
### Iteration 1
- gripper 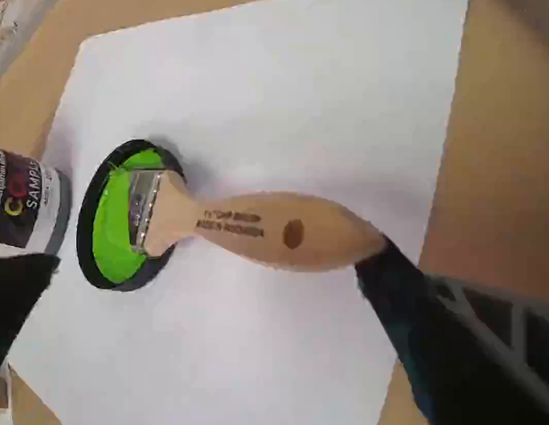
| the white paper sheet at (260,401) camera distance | 168 millimeters |

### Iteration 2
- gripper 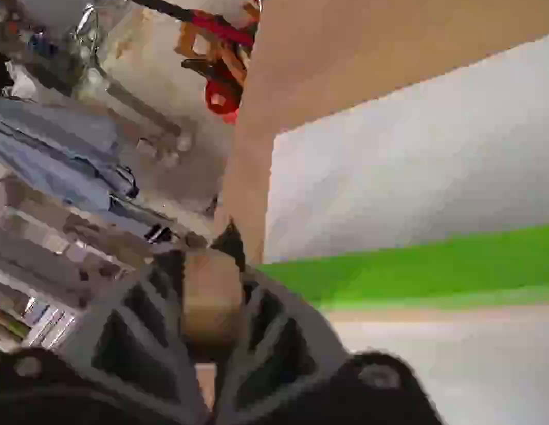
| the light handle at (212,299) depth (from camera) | 107 millimeters |
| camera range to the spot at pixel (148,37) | 1227 millimeters |
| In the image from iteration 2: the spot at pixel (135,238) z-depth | 1389 millimeters |

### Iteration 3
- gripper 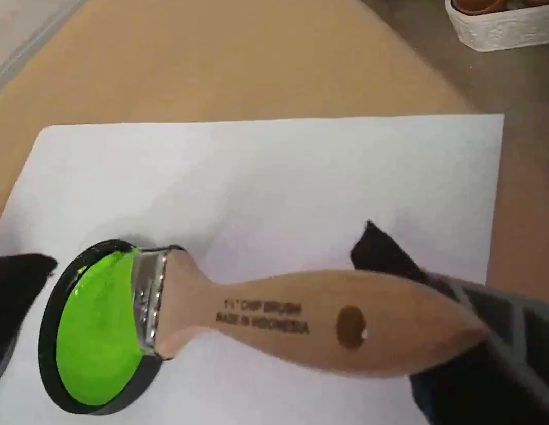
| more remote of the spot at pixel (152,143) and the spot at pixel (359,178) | the spot at pixel (152,143) |
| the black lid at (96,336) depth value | 207 millimeters |
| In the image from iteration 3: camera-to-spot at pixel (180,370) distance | 187 millimeters |
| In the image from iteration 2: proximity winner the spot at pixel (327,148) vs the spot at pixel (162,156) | the spot at pixel (327,148) |
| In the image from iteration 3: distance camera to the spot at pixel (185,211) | 214 millimeters |
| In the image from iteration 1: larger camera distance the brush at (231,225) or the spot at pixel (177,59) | the spot at pixel (177,59) |
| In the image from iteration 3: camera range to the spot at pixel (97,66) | 306 millimeters |
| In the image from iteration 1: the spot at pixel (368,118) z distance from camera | 166 millimeters |
